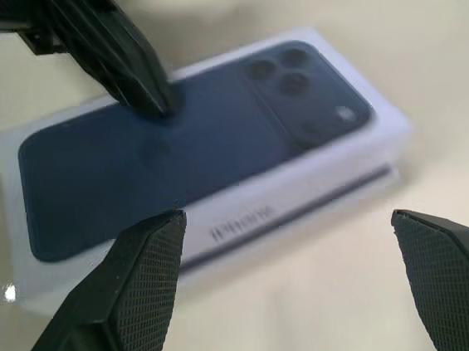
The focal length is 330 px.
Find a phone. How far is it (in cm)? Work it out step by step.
Pixel: (203, 153)
Edges: (26, 206), (337, 72)
Size in pixels = √((337 − 26)² + (206 − 72)²) = 339 px
Actual size ≈ 15.6 cm
Distance = focal length × actual size / size in pixels = 330 × 15.6 / 339 = 15.2 cm
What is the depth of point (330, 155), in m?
0.152
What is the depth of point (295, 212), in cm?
16.4
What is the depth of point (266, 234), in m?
0.161
